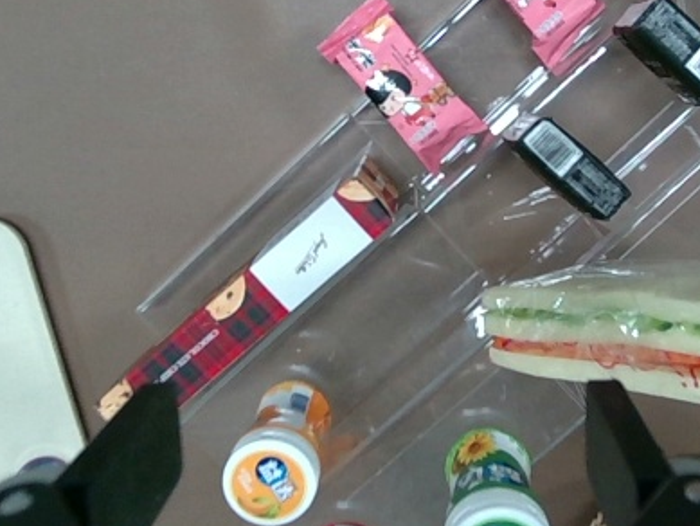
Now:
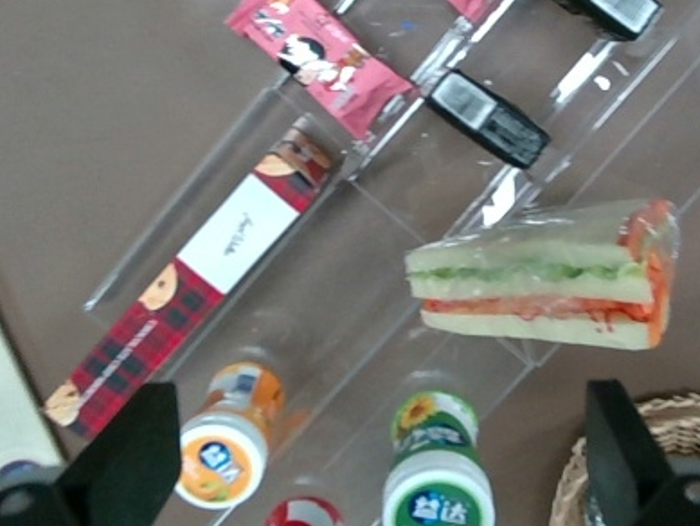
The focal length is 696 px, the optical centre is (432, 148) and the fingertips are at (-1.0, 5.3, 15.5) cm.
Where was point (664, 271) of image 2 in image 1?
out of view
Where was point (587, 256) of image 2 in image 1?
[678, 311]
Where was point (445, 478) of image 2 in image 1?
[511, 516]
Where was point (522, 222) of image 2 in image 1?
[604, 271]
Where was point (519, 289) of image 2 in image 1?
[600, 336]
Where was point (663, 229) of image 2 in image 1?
out of view
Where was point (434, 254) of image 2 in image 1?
[513, 294]
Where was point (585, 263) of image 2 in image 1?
[676, 318]
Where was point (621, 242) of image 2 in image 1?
out of view
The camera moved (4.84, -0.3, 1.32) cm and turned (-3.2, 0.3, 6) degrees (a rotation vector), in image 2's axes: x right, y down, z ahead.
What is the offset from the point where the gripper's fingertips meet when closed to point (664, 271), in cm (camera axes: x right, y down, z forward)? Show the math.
Match in image 1: out of view, so can't triangulate
Depth ~ 31.7 cm
Right of the camera = (x - centre x) * depth / focal length = (664 - 432) * 31.7 / 696 = 10.6 cm
Down from the camera = (y - centre y) * depth / focal length = (271 - 148) * 31.7 / 696 = 5.6 cm
Offset = (right, down, depth) - fingertips = (10.6, 5.6, 31.7) - (-1.0, 5.3, 15.5) = (11.6, 0.3, 16.2) cm
Between the fingers? no
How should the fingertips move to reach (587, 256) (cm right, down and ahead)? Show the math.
Match in image 1: (678, 311)
Lens distortion: small
Corrected for the turn = (678, 311) rotated by (3.2, -0.3, -6) degrees = (685, 244)
Parallax in x = 685 - 587 = 98 px
Pixels from centre = 685 - 432 = 253 px
Depth = (focal length * move right - pixels from centre * move ahead) / parallax = (696 * 4.84 - 253 * 1.32) / 98 = (3368.64 - 333.96) / 98 = 3034.68 / 98 = 31.0 cm
Right of the camera = (x - centre x) * depth / focal length = (587 - 432) * 31.0 / 696 = 6.9 cm
Down from the camera = (y - centre y) * depth / focal length = (256 - 148) * 31.0 / 696 = 4.8 cm
Offset = (right, down, depth) - fingertips = (6.9, 4.8, 31.0) - (-1.0, 5.3, 15.5) = (7.9, -0.5, 15.5) cm
Between the fingers? no
